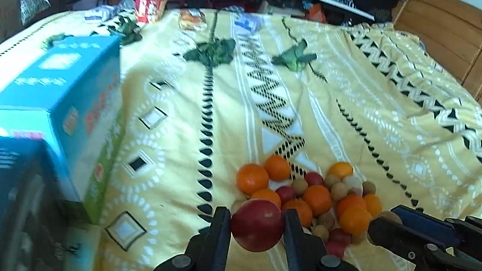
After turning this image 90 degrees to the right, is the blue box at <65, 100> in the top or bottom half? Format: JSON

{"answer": "top"}

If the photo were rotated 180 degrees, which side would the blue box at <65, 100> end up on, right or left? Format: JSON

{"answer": "right"}

